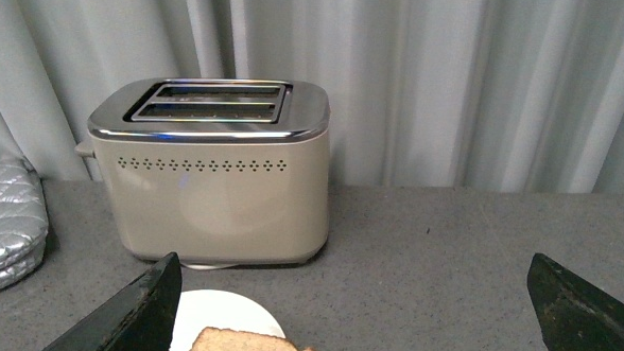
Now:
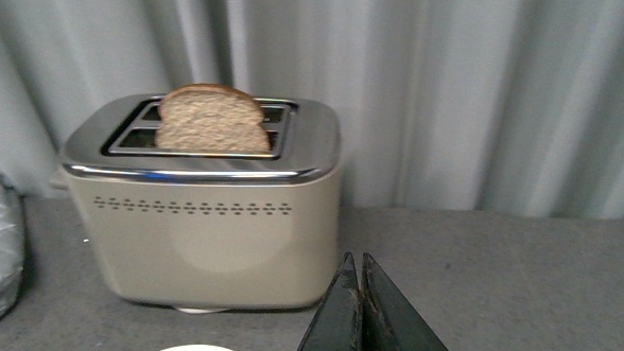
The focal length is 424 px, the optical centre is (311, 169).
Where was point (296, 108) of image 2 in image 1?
[290, 88]
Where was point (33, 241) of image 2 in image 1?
[53, 215]
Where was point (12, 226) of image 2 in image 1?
[36, 199]
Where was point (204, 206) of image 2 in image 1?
[212, 163]
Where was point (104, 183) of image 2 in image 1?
[127, 145]
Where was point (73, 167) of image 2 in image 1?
[100, 131]
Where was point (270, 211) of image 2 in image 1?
[268, 168]
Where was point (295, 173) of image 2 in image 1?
[290, 133]
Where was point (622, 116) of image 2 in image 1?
[581, 98]
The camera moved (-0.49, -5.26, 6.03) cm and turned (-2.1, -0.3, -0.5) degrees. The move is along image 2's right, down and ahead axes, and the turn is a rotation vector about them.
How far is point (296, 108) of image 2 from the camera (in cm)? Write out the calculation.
Match in image 1: (290, 88)
Lens distortion: small
With the camera's turn undone = (290, 88) rotated by (2.1, 0.3, 0.5) degrees = (293, 72)
Disparity in y = 72 - 108 = -36 px
Pixels from centre = 72 - 169 = -97 px
Depth = (focal length · move down - pixels from centre · move ahead) / disparity = (424 · (-5.26) - (-97) · 6.03) / (-36) = (-2230.24 - (-584.91)) / (-36) = -1645.33 / (-36) = 45.7 cm
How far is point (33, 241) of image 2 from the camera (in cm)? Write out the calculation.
Match in image 1: (53, 215)
Lens distortion: small
With the camera's turn undone = (53, 215) rotated by (2.1, 0.3, 0.5) degrees = (57, 197)
Disparity in y = 197 - 241 = -44 px
Pixels from centre = 197 - 169 = 28 px
Depth = (focal length · move down - pixels from centre · move ahead) / disparity = (424 · (-5.26) - 28 · 6.03) / (-44) = (-2230.24 - 168.84) / (-44) = -2399.08 / (-44) = 54.5 cm
